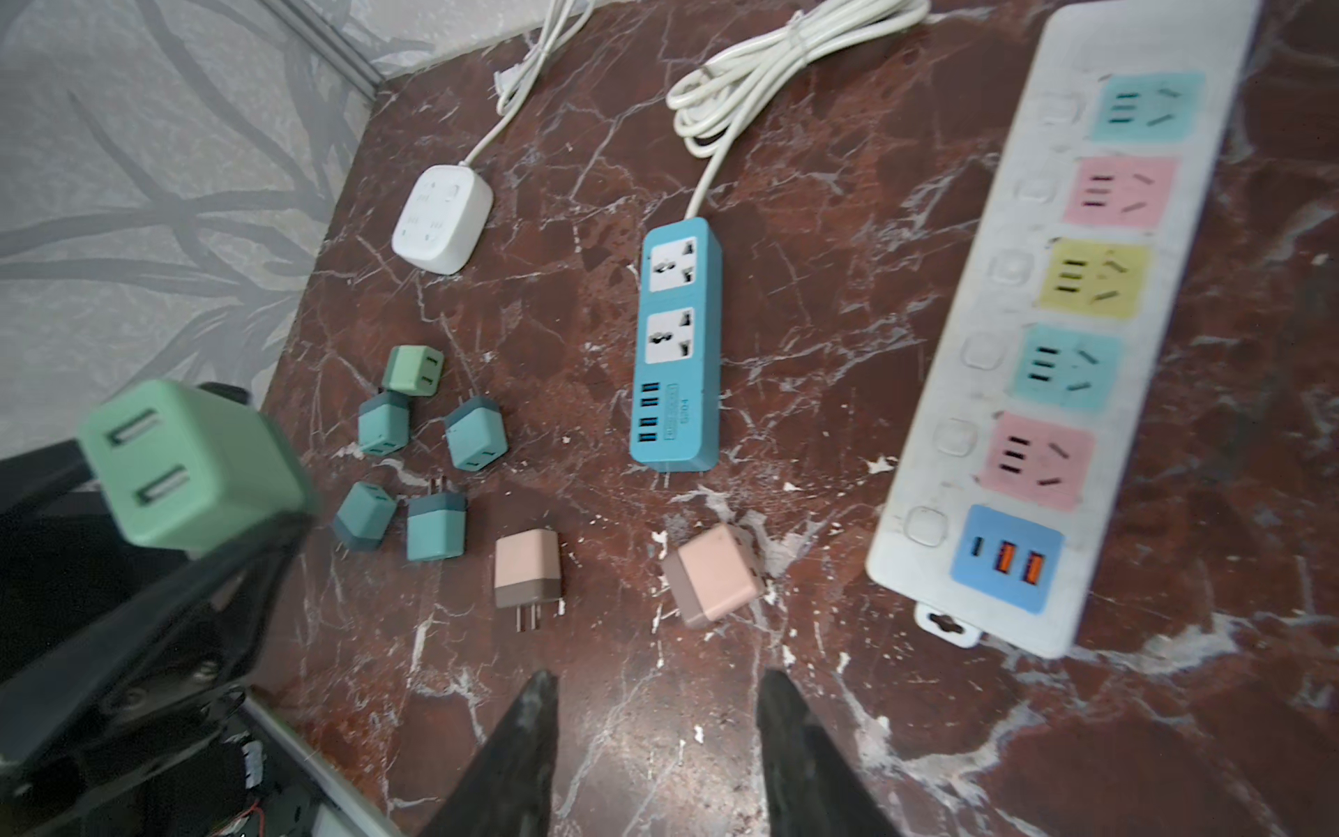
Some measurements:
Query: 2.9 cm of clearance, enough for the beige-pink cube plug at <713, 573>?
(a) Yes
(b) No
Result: (b) No
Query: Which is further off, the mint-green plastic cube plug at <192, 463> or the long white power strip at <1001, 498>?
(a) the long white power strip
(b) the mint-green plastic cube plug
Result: (a) the long white power strip
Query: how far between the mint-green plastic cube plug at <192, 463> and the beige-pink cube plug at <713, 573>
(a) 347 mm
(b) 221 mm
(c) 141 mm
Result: (b) 221 mm
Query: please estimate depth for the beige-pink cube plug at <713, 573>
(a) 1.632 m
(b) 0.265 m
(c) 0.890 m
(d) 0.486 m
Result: (b) 0.265 m
